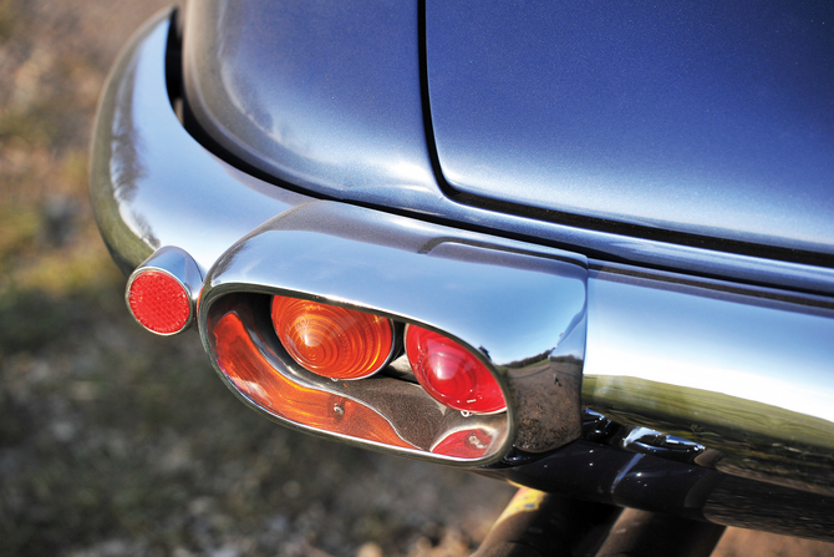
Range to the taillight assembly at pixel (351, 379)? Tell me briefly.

52.1 cm, roughly.

